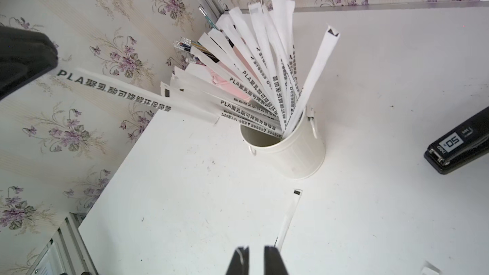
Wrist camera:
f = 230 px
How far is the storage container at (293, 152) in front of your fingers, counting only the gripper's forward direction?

Close to 191 mm.

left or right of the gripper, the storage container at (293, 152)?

Going by the photo, right.

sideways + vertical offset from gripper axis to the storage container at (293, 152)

Go 53 mm to the right and 70 mm down.

